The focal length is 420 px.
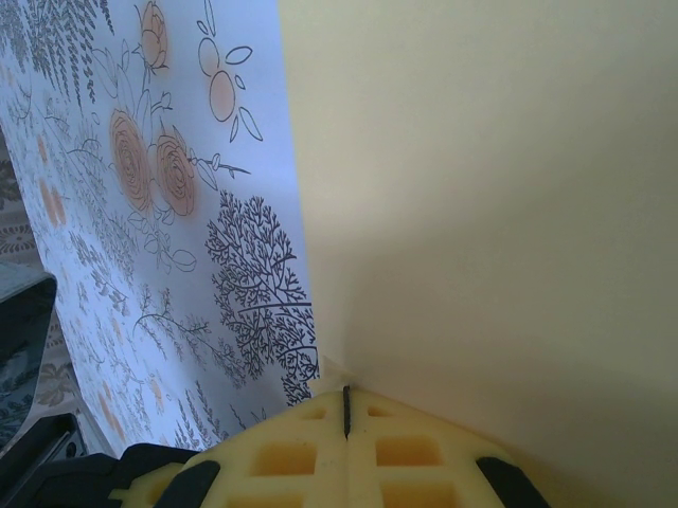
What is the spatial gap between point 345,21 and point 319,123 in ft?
0.059

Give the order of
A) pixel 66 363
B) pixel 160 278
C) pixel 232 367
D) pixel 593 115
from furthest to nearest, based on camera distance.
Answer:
1. pixel 66 363
2. pixel 160 278
3. pixel 232 367
4. pixel 593 115

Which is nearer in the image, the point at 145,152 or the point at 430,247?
the point at 430,247

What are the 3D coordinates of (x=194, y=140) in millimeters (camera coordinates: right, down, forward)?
(-42, -32, 117)

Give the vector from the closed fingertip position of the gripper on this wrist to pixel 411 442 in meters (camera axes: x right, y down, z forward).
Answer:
(0.011, -0.003, -0.022)

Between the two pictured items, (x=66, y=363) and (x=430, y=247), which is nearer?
(x=430, y=247)

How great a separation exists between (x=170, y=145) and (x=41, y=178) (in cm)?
25.1

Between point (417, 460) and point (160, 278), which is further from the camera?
point (160, 278)

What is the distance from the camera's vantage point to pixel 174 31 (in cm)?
10.9

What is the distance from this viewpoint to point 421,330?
73 mm

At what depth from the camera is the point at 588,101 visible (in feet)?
0.151

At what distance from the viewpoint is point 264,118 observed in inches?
3.56

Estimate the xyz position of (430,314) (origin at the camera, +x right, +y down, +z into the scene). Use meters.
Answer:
(0.015, 0.010, 0.071)

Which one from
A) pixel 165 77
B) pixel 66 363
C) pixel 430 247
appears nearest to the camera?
pixel 430 247

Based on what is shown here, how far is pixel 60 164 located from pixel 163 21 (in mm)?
187

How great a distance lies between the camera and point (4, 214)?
488mm

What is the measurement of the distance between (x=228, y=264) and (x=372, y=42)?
0.255 feet

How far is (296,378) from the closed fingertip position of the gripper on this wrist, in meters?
0.022

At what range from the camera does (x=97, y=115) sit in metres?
0.173

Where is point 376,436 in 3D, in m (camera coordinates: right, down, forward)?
(0.006, 0.031, 0.069)

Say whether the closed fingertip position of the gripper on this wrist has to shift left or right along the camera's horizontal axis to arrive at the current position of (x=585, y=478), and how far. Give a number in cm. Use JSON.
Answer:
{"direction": "right", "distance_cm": 3.4}

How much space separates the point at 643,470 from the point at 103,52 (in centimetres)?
18.9

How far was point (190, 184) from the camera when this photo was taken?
4.96 inches

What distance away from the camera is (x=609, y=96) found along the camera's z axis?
0.045 m

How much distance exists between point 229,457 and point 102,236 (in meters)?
0.199

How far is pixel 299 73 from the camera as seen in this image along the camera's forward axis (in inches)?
3.09

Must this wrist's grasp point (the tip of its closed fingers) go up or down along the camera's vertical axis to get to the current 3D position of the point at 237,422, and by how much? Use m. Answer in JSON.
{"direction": "down", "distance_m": 0.026}
